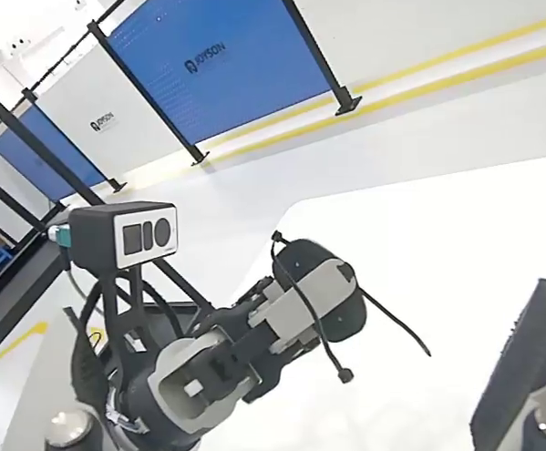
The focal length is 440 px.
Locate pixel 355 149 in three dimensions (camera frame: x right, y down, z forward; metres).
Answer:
(0.426, -0.380, 2.432)

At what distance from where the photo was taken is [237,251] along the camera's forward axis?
2.387 metres

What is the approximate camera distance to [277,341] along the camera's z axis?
0.215 metres

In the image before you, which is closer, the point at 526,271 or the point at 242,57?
the point at 526,271

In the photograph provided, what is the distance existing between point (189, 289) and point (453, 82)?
1.915 m

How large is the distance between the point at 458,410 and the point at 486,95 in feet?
6.618

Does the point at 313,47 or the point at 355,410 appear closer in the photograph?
the point at 355,410

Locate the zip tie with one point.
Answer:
(338,367)

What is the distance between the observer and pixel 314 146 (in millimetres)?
2820

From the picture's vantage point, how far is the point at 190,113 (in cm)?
350.7

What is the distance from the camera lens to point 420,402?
0.380 m

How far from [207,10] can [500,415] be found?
307.8 cm

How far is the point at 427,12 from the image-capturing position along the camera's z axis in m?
2.197

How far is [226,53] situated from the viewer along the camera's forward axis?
2.984 meters

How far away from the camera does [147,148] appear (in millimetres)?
4061

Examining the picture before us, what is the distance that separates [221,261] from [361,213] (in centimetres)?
180.0

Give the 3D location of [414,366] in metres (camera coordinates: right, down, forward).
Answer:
(0.132, 0.142, 0.411)
